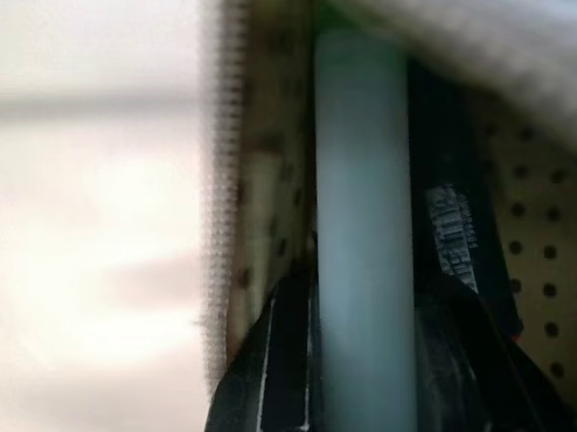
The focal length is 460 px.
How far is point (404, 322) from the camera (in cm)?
7.2
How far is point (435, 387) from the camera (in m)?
0.06
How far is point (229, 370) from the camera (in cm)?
6.6
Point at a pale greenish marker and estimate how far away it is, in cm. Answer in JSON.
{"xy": [365, 251], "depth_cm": 7.2}
